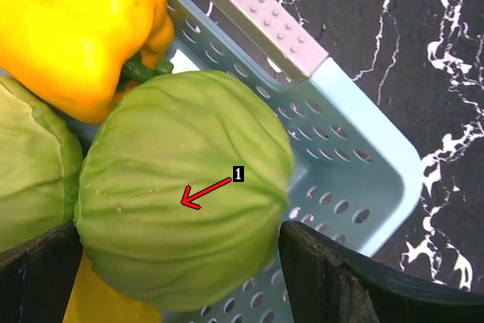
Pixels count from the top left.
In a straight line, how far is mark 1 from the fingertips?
That's about 0.039 m.
